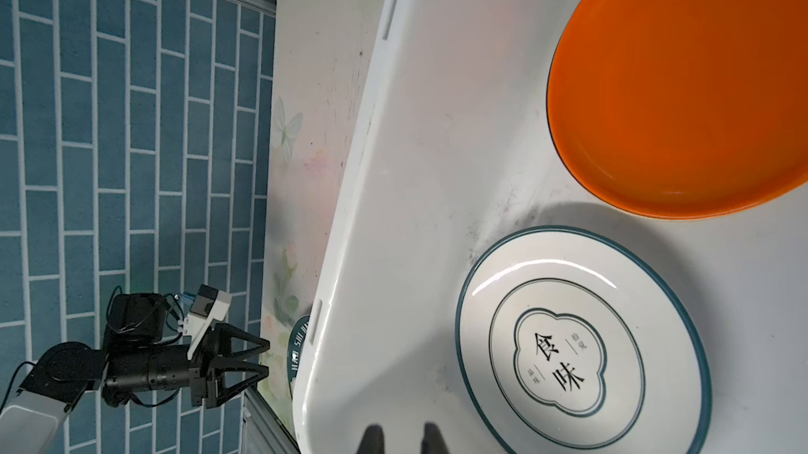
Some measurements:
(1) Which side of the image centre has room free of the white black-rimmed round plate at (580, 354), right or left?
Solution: left
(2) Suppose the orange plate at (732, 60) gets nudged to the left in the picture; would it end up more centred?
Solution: yes
